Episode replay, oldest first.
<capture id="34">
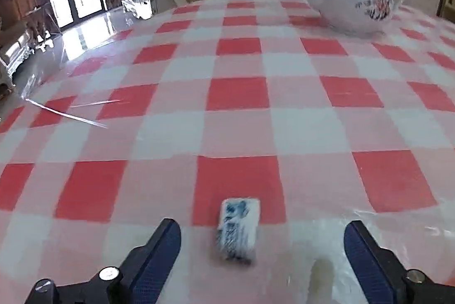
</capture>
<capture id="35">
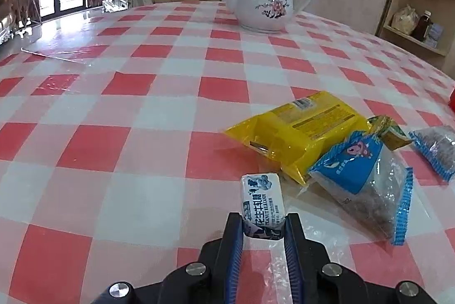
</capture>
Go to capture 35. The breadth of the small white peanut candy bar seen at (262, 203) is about 0.8 inches.
